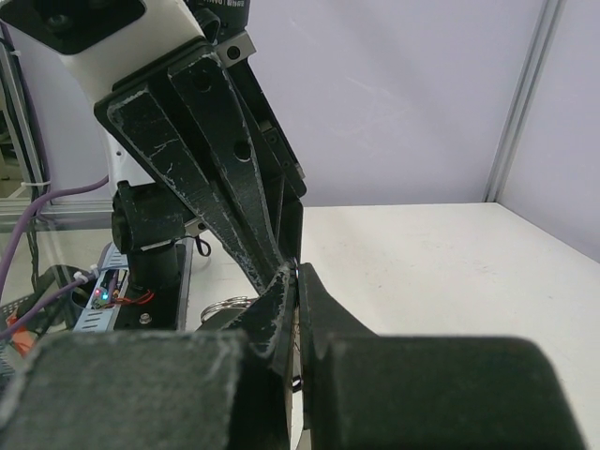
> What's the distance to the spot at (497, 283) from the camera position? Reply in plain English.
In camera coordinates, the spot at (497, 283) has a depth of 0.565 m.
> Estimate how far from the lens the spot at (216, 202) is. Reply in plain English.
The spot at (216, 202) is at a depth of 0.162 m.
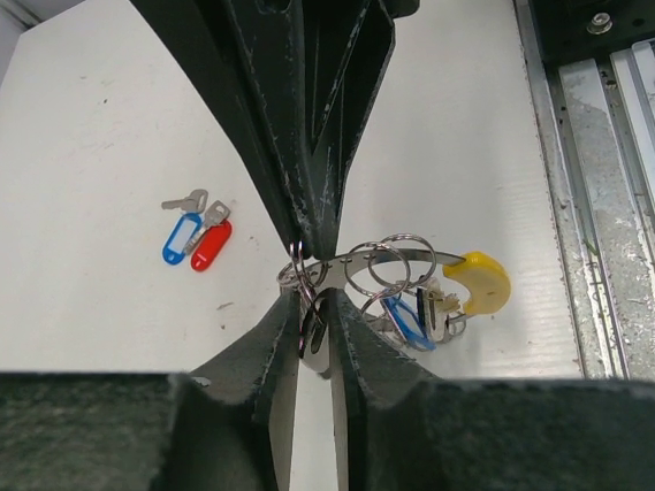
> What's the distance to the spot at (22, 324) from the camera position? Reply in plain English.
In camera coordinates, the spot at (22, 324) has a depth of 0.438 m.
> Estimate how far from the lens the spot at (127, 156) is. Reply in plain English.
The spot at (127, 156) is at a depth of 0.465 m.
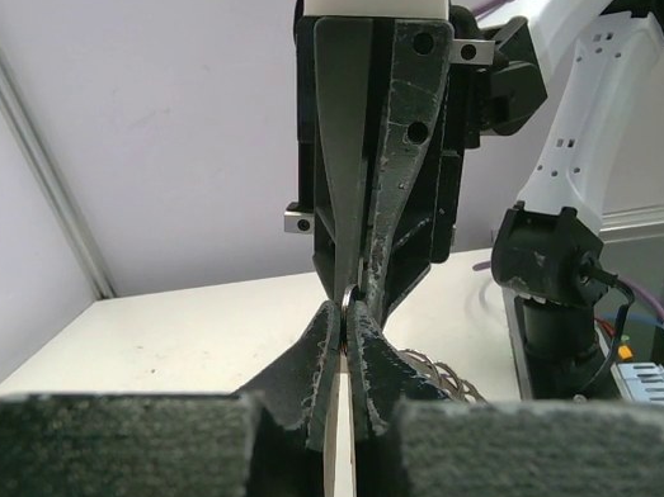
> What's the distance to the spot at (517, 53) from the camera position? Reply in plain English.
In camera coordinates, the spot at (517, 53) has a depth of 0.312 m.
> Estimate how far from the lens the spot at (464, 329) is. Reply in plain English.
The spot at (464, 329) is at a depth of 0.556 m.
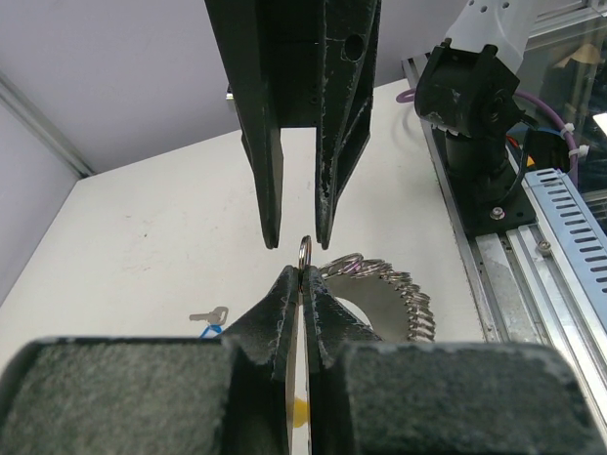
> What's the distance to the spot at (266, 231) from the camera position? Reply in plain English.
In camera coordinates, the spot at (266, 231) has a depth of 0.165 m.
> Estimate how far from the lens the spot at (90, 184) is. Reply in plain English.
The spot at (90, 184) is at a depth of 0.787 m.
